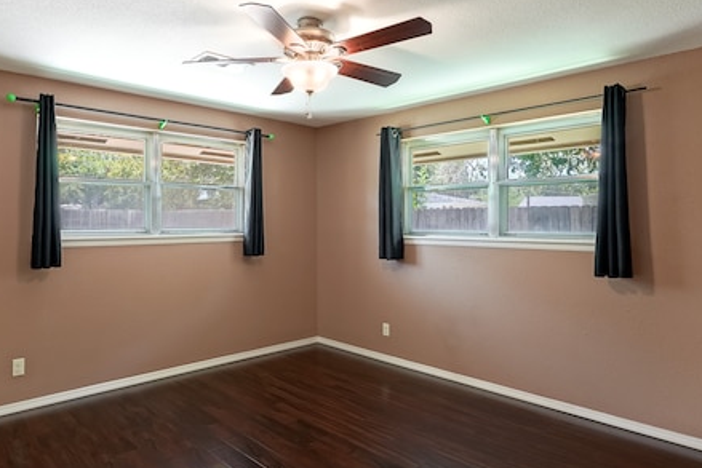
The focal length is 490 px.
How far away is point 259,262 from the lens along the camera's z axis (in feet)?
16.2

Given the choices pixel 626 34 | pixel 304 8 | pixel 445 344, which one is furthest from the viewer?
pixel 445 344

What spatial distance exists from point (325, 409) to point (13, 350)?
228cm

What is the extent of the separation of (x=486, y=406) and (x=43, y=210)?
354 cm

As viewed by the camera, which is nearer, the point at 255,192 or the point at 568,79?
the point at 568,79

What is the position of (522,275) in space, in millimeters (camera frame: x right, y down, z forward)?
(1318, 319, 3949)

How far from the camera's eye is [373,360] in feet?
16.1

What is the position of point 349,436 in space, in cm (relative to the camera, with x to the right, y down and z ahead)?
(-2, 129, 318)

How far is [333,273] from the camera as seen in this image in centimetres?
532

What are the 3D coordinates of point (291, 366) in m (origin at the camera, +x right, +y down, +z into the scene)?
(-0.57, 1.24, 4.60)

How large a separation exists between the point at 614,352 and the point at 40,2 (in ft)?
13.3

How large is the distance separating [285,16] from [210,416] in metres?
2.67

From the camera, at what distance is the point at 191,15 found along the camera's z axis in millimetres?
2472

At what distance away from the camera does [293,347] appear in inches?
206

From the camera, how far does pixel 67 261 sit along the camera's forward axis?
3.59m

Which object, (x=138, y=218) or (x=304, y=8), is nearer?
(x=304, y=8)

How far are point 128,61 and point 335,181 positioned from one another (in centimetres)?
254

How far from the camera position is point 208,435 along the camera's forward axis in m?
3.11

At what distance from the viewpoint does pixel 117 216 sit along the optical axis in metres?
3.96

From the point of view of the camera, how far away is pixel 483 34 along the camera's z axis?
2.90 metres

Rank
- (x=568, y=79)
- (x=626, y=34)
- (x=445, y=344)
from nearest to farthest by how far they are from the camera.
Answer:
1. (x=626, y=34)
2. (x=568, y=79)
3. (x=445, y=344)

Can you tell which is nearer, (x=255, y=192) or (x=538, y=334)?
(x=538, y=334)

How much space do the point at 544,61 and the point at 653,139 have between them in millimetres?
861
